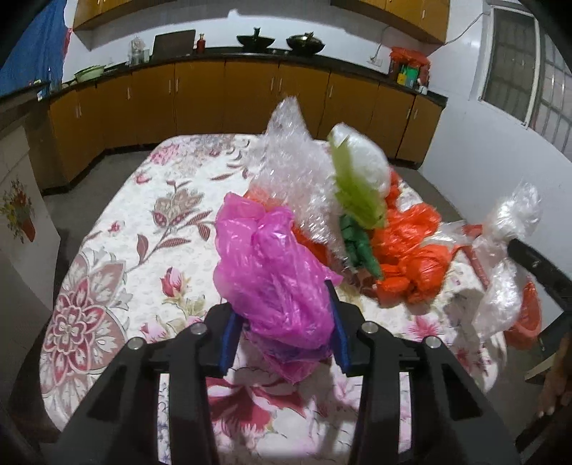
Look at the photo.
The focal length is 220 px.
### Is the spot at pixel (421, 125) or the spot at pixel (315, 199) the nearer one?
The spot at pixel (315, 199)

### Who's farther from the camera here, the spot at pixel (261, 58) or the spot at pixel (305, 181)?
The spot at pixel (261, 58)

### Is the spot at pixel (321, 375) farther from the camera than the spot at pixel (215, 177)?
Nope

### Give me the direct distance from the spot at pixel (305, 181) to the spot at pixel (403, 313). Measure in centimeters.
16.5 centimeters

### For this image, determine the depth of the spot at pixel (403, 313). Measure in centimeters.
18.7 centimeters

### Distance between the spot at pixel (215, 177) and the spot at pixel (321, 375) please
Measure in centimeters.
30.3 centimeters

